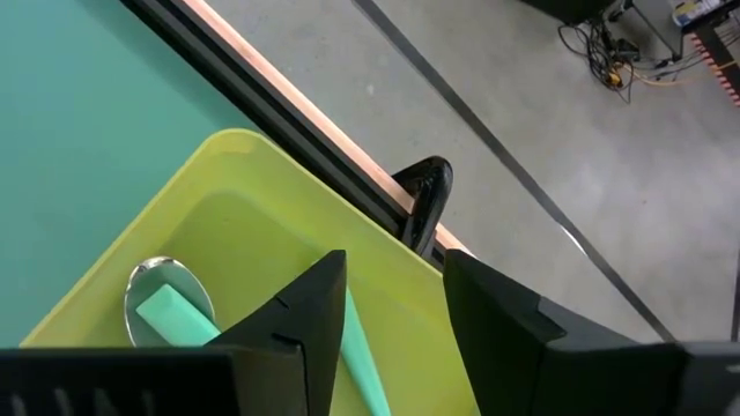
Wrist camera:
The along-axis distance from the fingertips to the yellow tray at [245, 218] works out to 10.8 centimetres.
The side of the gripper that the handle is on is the right.
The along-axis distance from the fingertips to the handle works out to 16.4 centimetres.
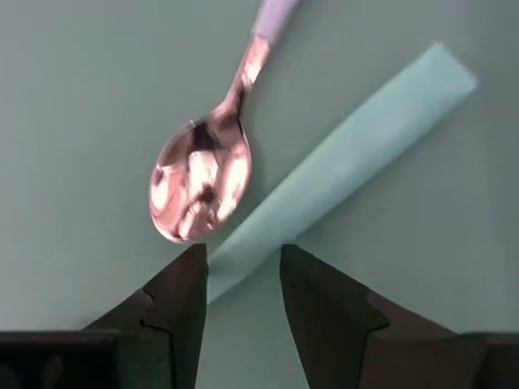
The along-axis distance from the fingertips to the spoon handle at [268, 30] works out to 2.2 centimetres.
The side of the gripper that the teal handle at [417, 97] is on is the right.
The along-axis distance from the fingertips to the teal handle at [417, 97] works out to 0.7 centimetres.
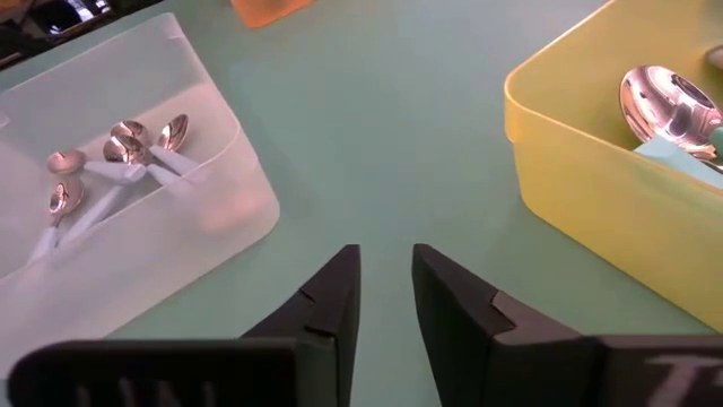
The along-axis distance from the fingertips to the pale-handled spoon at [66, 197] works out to 17.7 centimetres.
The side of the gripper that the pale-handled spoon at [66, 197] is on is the left.
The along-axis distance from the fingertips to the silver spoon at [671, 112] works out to 7.4 centimetres.
